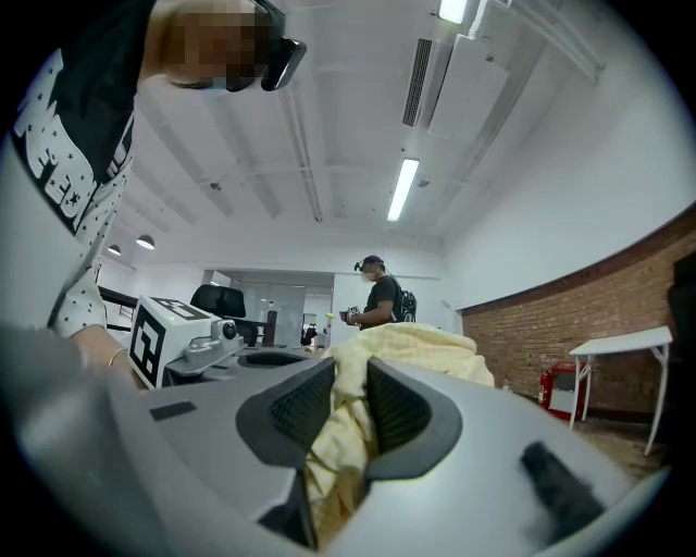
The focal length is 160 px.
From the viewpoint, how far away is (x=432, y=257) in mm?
3533

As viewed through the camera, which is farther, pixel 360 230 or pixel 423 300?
pixel 360 230

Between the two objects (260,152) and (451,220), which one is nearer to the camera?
(260,152)

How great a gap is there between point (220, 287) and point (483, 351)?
3.64m

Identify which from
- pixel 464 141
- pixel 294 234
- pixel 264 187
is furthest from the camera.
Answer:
pixel 294 234

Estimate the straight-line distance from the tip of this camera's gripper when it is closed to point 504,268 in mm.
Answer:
2851

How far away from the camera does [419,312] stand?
125.39 inches

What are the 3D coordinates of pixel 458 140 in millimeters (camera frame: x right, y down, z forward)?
(1454, -1850, 1595)

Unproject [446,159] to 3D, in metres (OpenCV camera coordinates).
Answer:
(1.420, -1.759, 1.931)

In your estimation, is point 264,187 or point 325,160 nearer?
point 325,160

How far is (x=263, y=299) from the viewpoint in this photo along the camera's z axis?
5.05m

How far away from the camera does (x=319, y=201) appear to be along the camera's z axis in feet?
10.51

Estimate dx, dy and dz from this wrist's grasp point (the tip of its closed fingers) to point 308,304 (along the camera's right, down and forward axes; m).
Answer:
(-1.495, 0.902, 5.405)

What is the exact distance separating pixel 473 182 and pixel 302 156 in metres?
2.77

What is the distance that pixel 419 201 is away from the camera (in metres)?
2.86

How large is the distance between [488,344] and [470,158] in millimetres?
2952

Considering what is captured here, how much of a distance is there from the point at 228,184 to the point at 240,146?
3.773ft

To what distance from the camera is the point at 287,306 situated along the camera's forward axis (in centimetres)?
506.3

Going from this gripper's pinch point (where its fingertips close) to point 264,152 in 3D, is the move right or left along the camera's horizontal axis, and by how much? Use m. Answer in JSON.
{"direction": "left", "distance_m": 1.488}

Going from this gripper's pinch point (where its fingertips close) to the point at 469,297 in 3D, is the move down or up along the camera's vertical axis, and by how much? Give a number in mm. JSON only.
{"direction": "down", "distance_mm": 339}

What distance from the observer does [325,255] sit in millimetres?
3570

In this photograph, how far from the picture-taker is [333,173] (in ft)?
8.57

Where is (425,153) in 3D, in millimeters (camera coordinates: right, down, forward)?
(1100, -1823, 1964)

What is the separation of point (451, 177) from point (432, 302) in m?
2.43

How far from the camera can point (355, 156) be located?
227.0 cm

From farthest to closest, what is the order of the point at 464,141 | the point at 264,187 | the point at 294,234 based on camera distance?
the point at 294,234 → the point at 264,187 → the point at 464,141

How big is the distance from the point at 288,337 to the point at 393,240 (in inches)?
165.04
